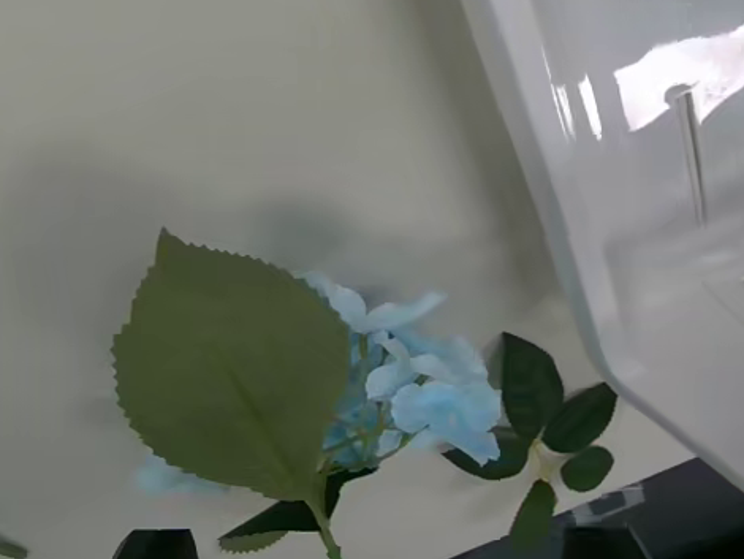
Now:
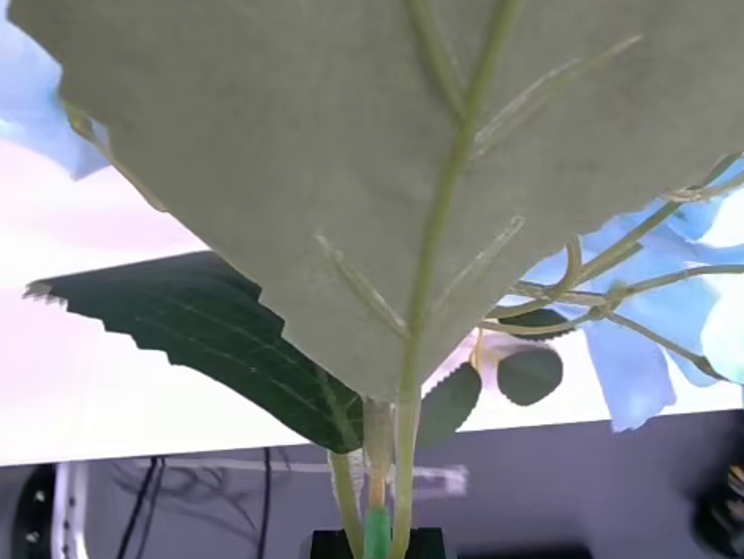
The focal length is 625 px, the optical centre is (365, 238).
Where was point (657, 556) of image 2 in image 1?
out of view
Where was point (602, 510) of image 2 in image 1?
out of view
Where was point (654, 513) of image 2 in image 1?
out of view
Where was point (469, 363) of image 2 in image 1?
[536, 480]
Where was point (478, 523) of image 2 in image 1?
[673, 526]
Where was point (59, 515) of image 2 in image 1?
out of view
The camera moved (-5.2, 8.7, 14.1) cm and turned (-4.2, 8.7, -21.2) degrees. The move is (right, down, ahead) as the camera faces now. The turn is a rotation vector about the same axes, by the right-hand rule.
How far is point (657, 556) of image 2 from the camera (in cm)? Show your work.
Same point in image 1: out of view, so can't triangulate
Estimated depth ~ 201.8 cm
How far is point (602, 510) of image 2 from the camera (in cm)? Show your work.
Same point in image 1: out of view, so can't triangulate
Estimated depth ~ 181.1 cm
